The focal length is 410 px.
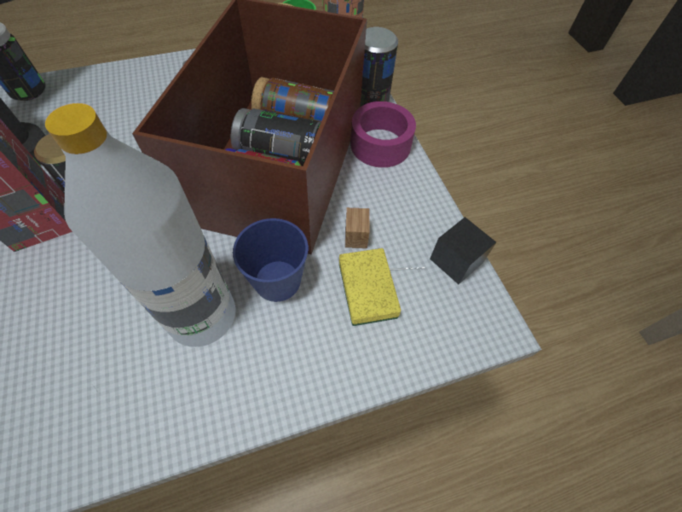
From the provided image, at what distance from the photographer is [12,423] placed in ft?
1.48

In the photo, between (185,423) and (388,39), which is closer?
(185,423)

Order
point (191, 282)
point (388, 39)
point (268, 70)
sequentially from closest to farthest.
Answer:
point (191, 282), point (388, 39), point (268, 70)

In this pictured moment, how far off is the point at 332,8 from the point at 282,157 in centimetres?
32.7

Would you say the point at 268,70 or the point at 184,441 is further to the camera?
the point at 268,70

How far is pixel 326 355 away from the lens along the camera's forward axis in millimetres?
501

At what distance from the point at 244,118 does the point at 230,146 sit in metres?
0.08

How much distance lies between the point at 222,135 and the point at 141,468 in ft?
1.56

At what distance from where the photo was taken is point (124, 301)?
53.0cm

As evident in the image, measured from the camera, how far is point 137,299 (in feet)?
1.30

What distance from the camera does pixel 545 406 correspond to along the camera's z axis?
48.56 inches

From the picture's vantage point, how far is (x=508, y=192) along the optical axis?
1.67 metres

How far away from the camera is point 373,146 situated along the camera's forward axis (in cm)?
62.8

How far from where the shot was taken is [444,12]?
2.35 m

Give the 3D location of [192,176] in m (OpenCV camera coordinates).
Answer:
(-0.178, -0.095, 0.489)

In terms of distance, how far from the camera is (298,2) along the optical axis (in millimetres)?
754

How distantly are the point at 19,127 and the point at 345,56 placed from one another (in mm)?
502

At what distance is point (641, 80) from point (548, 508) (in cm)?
184.5

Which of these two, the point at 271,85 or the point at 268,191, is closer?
the point at 268,191

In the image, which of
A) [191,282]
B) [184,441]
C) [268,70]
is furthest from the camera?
[268,70]

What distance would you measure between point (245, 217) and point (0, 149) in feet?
0.90

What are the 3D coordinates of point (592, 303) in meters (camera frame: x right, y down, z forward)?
(0.873, 0.164, 1.417)

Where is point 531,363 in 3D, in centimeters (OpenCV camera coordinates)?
(60.6, 34.3, 130.0)
